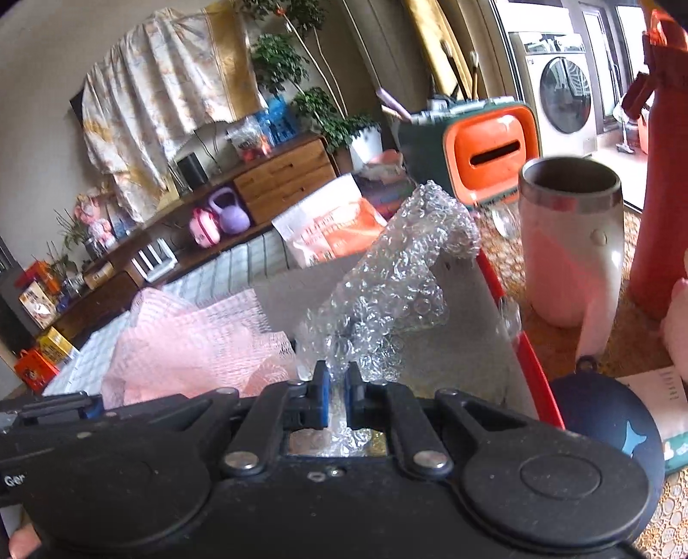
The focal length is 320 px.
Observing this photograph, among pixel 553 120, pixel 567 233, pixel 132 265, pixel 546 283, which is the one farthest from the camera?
pixel 132 265

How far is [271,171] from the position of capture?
1.513 meters

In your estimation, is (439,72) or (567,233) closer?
(567,233)

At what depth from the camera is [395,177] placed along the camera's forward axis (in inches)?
18.88

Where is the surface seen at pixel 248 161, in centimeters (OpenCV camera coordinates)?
(-49.3, -72.4, 162.0)

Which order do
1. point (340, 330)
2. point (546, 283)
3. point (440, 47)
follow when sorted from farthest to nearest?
point (440, 47), point (546, 283), point (340, 330)

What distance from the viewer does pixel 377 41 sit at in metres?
1.199

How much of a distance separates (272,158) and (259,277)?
1.199 m

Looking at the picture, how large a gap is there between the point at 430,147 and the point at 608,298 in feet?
1.019

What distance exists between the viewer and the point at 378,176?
19.20 inches

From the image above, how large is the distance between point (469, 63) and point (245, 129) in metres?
1.152

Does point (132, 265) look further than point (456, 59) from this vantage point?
Yes

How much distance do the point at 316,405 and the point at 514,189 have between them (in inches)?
17.68

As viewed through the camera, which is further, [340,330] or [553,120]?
[553,120]

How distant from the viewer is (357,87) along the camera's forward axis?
150.0 centimetres

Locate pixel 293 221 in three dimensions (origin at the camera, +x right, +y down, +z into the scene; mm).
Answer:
(-55, -90, 393)

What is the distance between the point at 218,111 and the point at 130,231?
91.0cm

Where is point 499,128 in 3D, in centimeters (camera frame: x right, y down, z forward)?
(21.9, -22.4, 35.5)

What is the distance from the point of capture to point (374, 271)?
14.9cm

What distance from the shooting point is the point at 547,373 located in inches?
8.31

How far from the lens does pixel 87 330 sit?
172.9cm

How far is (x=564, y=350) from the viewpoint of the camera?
0.217 metres

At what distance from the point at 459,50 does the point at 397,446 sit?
63.65 inches
